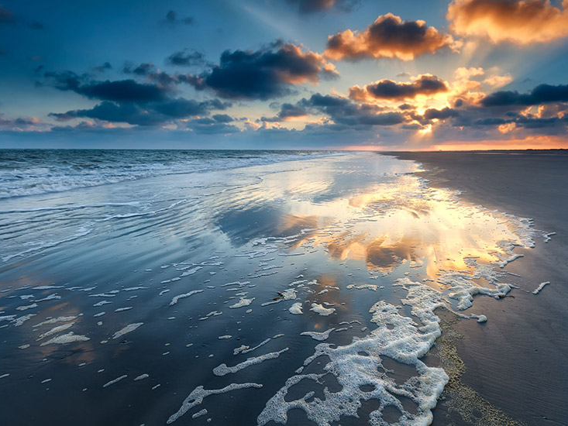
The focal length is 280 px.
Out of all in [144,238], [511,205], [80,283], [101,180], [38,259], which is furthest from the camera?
[101,180]

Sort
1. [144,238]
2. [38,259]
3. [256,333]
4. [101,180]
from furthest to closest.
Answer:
[101,180], [144,238], [38,259], [256,333]

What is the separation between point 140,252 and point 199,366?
4.11m

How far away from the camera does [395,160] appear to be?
4231 cm

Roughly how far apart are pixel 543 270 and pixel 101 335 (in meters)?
6.70

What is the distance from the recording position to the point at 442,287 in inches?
167

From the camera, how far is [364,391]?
250 centimetres

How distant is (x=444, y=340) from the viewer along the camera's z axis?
3.08 m

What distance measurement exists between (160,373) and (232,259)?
9.82 ft

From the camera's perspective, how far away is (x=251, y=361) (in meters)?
2.90

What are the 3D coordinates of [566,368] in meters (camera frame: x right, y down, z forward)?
(2.64, 1.45, 2.56)

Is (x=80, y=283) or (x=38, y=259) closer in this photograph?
(x=80, y=283)

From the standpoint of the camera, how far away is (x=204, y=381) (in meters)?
2.64

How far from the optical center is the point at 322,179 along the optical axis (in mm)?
19135

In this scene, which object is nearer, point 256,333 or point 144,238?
point 256,333

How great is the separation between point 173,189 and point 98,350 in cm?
1368

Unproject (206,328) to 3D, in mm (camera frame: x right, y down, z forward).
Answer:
(-958, 1440, 3479)

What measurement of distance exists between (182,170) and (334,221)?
84.3 ft

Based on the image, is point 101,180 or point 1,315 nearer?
point 1,315

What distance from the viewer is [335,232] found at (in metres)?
7.08

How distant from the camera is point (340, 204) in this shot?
1065cm

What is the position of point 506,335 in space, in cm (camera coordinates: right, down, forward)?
(249, 137, 308)

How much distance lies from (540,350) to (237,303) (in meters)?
3.53
